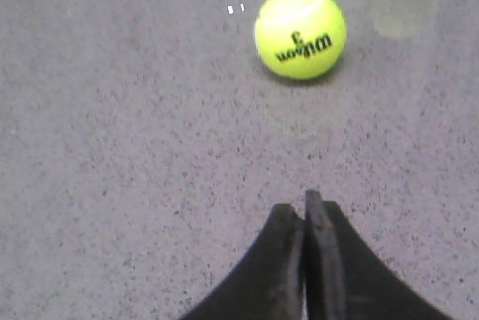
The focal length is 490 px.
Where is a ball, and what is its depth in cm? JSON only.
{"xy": [299, 24], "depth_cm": 33.5}
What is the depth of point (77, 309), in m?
0.248
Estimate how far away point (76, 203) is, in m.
0.297
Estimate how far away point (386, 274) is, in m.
0.082
